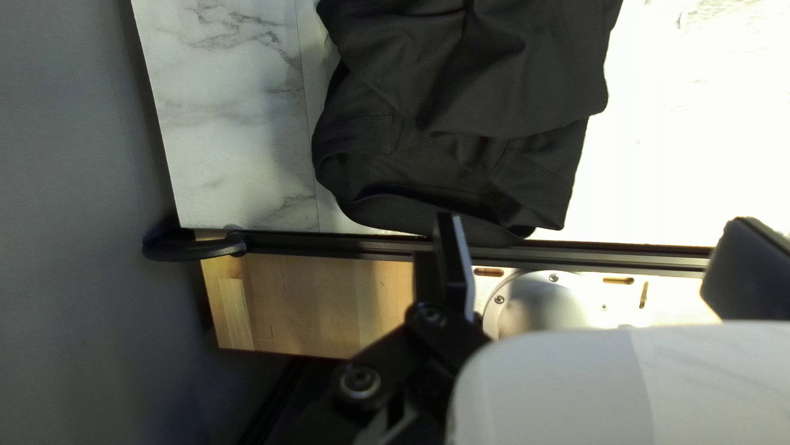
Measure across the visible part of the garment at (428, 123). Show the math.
Real span ~ 21.1 cm
Edge pixels: (318, 123), (586, 123)
Span in pixels = 586 - 318 = 268 px
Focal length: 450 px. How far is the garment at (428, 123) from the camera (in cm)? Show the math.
Depth = focal length * real span / span in pixels = 450 * 21.1 / 268 = 35.4 cm
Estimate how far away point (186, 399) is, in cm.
55.1
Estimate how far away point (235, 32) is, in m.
0.396
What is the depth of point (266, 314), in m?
0.518
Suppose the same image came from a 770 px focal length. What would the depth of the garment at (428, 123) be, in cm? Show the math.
Depth = focal length * real span / span in pixels = 770 * 21.1 / 268 = 60.6 cm
